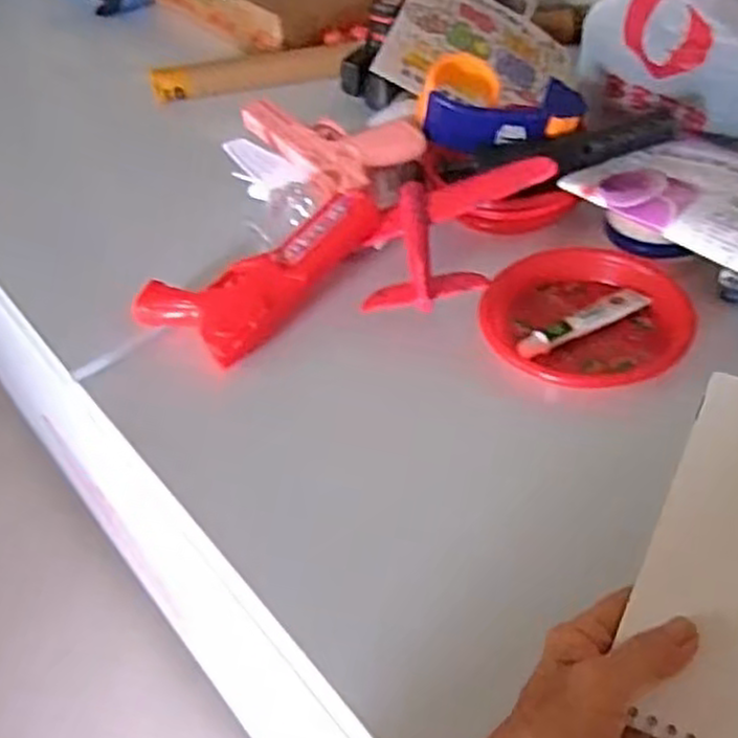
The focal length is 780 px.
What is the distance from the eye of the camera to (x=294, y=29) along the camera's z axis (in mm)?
1000

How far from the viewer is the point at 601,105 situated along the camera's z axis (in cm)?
80.8

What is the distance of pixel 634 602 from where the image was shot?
1.153 feet

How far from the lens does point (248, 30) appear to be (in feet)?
3.429

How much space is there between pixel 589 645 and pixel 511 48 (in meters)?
0.750

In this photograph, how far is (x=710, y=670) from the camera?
33.2 centimetres

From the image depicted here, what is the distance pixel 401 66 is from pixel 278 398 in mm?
388

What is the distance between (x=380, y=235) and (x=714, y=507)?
1.433 ft

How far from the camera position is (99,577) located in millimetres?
1678

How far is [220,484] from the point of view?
61.8cm

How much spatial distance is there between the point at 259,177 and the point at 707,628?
0.589 m

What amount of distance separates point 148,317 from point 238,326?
105 millimetres

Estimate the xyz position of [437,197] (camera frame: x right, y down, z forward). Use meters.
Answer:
(0.062, -0.150, 0.708)

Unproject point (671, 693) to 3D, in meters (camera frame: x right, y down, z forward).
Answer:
(0.134, 0.144, 0.332)

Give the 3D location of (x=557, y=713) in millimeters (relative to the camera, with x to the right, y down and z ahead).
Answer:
(78, 143, 313)

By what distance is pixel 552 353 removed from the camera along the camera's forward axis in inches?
24.58

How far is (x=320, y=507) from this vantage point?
2.167 feet

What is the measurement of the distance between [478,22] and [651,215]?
16.19 inches
